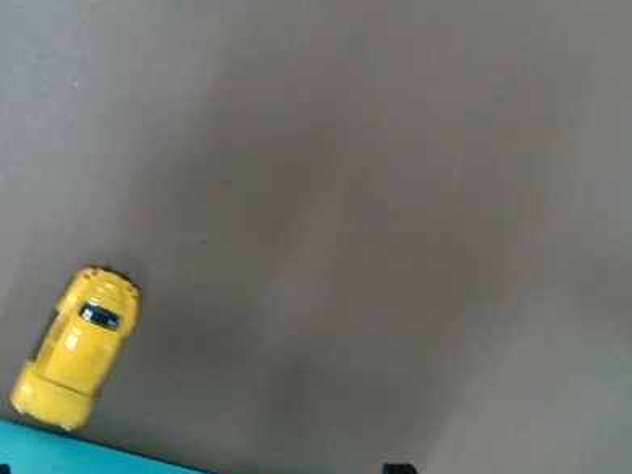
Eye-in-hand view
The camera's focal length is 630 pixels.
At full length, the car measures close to 4.0 in.
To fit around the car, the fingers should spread 1.8 in.
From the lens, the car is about 14.8 in away.
